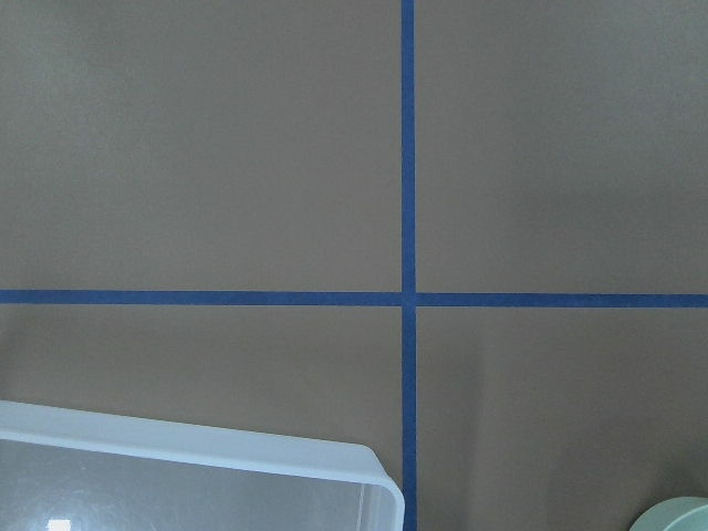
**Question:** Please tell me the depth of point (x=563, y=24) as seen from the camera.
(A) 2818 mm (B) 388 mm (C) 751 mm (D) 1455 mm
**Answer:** (B) 388 mm

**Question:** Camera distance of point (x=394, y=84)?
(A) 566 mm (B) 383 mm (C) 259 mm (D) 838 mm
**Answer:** (B) 383 mm

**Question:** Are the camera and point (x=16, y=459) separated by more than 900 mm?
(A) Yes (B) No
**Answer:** (B) No

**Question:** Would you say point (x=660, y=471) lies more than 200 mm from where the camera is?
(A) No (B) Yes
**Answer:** (B) Yes

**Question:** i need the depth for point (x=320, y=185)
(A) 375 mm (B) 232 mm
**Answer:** (A) 375 mm

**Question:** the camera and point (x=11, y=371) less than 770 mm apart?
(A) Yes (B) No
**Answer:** (A) Yes

